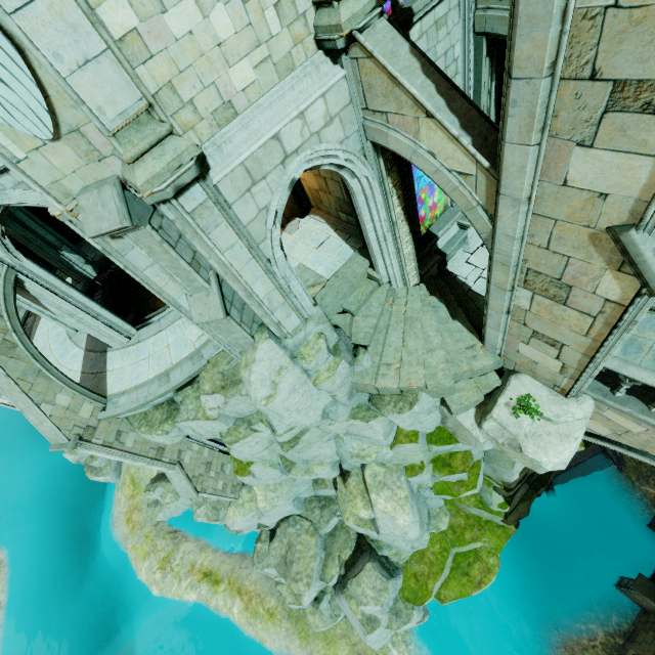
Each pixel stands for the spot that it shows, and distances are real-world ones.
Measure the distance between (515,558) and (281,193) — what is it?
21838mm

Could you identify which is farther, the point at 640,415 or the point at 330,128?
the point at 640,415

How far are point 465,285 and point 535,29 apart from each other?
8.63m

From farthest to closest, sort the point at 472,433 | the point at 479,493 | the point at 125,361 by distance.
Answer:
the point at 479,493
the point at 125,361
the point at 472,433

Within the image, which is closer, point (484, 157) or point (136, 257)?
point (484, 157)

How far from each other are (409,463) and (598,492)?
40.7 feet

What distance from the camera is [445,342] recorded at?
10.2m

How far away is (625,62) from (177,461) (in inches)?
677

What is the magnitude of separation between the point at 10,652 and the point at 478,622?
33071mm

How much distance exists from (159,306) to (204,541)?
17051 mm

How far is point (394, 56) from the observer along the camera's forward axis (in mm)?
5484

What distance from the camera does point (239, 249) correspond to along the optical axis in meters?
6.21

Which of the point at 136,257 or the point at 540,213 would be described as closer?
the point at 540,213

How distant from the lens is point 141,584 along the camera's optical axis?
2342 centimetres

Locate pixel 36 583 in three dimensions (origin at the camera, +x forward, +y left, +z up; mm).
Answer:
(27125, 24116, -21234)

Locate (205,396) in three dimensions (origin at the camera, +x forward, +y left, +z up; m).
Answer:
(10.77, 4.02, -2.27)

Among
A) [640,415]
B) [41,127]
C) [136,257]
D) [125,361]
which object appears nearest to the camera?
[41,127]

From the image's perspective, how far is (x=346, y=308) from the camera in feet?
34.7

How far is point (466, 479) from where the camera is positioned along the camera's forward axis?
14.3 meters

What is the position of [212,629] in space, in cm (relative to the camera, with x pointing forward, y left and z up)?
(2083, 732, -1923)

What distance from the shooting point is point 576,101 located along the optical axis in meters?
3.98

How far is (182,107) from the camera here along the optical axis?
16.5ft

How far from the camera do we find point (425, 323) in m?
10.5
